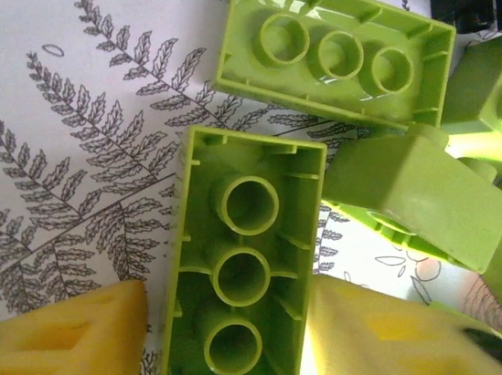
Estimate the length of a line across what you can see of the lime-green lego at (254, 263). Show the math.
Actual span ≈ 3.3 cm
Opposite edges: (172, 253), (311, 270)
Span in pixels = √((311 - 172)² + (270 - 253)²) = 140 px
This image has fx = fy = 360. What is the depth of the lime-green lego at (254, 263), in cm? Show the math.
Depth = focal length · actual span / span in pixels = 360 · 3.3 / 140 = 8.5 cm
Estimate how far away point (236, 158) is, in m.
0.094
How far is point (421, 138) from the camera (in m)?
0.077
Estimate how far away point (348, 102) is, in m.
0.097
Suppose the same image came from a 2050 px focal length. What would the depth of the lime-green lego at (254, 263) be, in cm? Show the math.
Depth = focal length · actual span / span in pixels = 2050 · 3.3 / 140 = 48.3 cm
